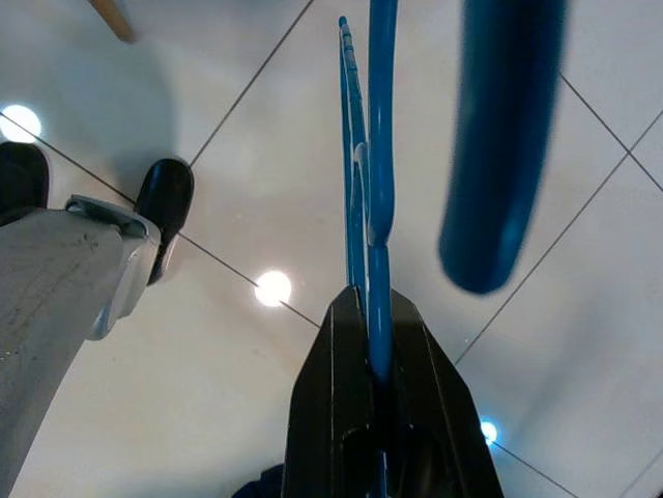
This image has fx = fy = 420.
Input: What distance separates the tiled floor @ <217, 208> from the camera (mm)? Number only.
Output: 624
Input: Which has the larger depth value, pixel <612, 334> or pixel <174, 366>?
Output: pixel <612, 334>
Input: Taking 110 millimetres as the threshold, is pixel <439, 431> beyond it from the camera? Answer yes or no.
Output: No
